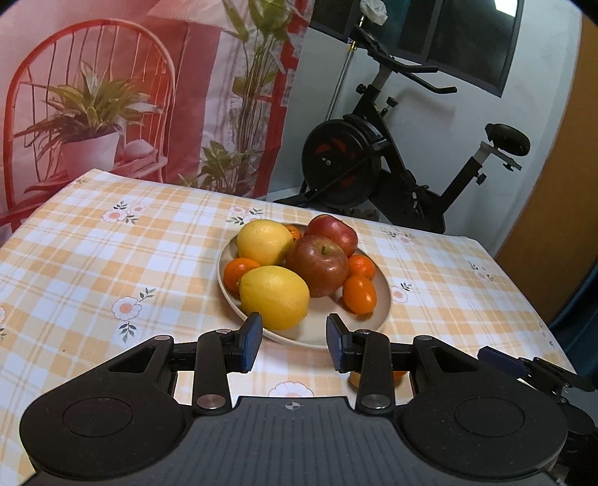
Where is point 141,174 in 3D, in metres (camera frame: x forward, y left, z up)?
(0.590, 0.367, 0.192)

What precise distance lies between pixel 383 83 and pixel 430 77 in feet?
1.07

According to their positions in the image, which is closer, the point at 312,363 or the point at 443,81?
the point at 312,363

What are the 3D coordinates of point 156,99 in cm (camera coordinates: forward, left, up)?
(51.1, 31.0, 34.9)

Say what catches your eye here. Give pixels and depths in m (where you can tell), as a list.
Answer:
- printed backdrop (111, 93): 0.407 m
- beige plate (321, 321)
- exercise bike (392, 164): 1.182 m

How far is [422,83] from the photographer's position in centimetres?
110.1

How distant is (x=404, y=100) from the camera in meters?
1.27

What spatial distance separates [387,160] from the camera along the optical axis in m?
1.20

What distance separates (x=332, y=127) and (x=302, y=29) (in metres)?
0.62

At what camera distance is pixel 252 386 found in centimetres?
21.1

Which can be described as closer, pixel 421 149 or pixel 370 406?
pixel 370 406

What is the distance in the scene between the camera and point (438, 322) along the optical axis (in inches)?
12.60

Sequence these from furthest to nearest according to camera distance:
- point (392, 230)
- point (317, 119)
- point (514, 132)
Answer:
point (317, 119) > point (514, 132) > point (392, 230)

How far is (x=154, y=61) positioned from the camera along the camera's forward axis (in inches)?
17.40

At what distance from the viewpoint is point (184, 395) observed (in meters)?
0.19

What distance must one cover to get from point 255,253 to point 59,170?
18.41 inches

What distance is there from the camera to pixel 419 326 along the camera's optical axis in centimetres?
31.0

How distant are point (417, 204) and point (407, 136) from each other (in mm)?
455
